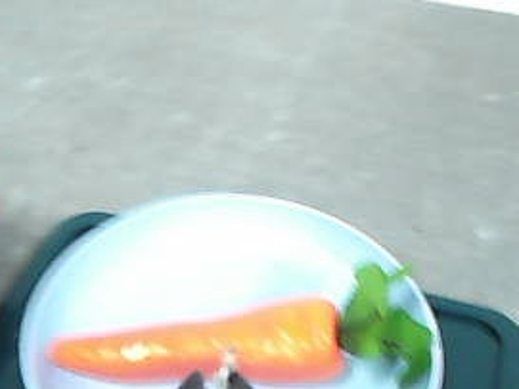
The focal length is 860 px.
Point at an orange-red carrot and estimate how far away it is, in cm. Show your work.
Position in the image: (284, 340)
Endpoints: (62, 339), (338, 339)
Size in pixels = 338 - 62 = 276 px
Physical size ≈ 13.1 cm
Depth = focal length · physical size / size in pixels = 860 · 13.1 / 276 = 40.8 cm
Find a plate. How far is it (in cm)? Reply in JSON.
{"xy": [190, 257], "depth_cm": 47.1}
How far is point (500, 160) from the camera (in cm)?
56.7
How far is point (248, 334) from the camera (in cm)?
40.3
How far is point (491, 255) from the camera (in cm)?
50.1
